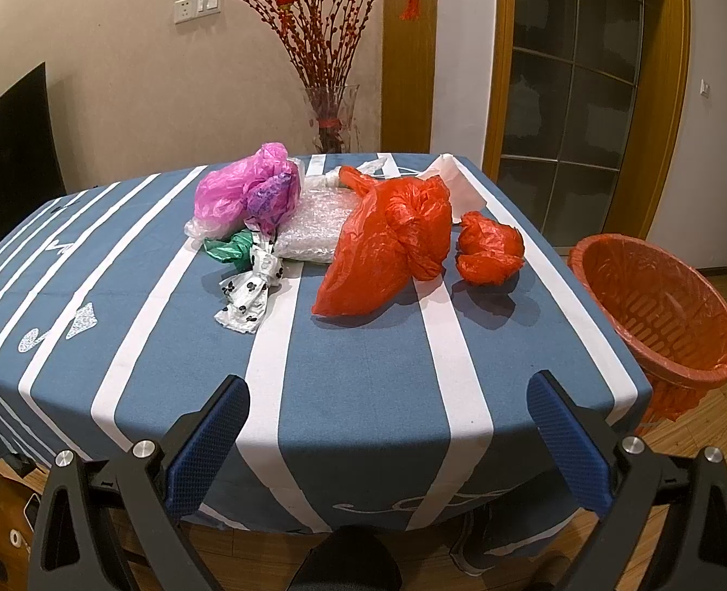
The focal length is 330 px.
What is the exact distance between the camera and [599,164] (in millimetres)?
1312

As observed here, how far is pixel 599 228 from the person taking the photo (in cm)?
156.3

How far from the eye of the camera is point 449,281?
0.989 ft

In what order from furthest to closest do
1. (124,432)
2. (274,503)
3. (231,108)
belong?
1. (231,108)
2. (274,503)
3. (124,432)

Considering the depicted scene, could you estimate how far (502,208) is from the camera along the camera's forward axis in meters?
0.43

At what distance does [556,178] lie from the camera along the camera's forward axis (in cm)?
138.1

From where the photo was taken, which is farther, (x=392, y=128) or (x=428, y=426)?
(x=392, y=128)

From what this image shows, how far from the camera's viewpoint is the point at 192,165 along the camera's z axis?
1002 millimetres

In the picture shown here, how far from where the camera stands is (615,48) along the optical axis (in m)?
0.90

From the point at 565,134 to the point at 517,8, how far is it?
0.65 metres

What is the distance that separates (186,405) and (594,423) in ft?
0.74

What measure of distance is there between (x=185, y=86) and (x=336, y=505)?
3.845ft

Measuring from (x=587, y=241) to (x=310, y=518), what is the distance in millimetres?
468

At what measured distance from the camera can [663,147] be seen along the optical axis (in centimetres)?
95.6

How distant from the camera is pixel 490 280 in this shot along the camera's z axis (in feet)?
0.85

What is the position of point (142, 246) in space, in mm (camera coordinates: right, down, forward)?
(-291, -60, 366)

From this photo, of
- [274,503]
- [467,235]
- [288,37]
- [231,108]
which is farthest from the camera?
[231,108]

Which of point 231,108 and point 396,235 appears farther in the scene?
point 231,108

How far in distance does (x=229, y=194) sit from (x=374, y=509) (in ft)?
1.13

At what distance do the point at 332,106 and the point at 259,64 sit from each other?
42.0 centimetres

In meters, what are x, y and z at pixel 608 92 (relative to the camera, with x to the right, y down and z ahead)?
(1.168, -0.976, 1.062)

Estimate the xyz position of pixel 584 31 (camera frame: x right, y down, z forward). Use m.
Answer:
(0.956, -1.173, 0.881)
